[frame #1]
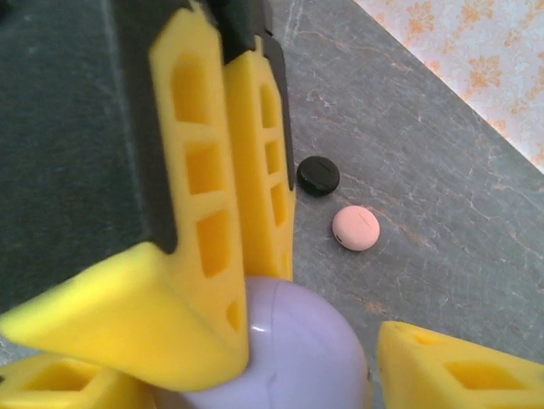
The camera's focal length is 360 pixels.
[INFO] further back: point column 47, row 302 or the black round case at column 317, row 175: the black round case at column 317, row 175
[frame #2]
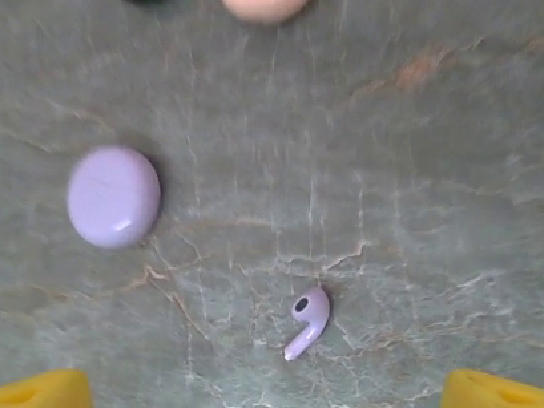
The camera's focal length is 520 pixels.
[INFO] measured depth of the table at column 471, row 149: 19.7 centimetres
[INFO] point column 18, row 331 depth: 28.4 centimetres
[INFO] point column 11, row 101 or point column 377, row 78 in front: point column 377, row 78
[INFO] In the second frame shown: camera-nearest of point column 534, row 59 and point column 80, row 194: point column 534, row 59
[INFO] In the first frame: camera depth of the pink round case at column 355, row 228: 36.6 centimetres
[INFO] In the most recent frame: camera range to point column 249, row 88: 23.9 centimetres
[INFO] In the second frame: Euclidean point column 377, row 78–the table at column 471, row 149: 4.8 centimetres
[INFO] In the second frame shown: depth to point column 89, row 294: 26.6 centimetres
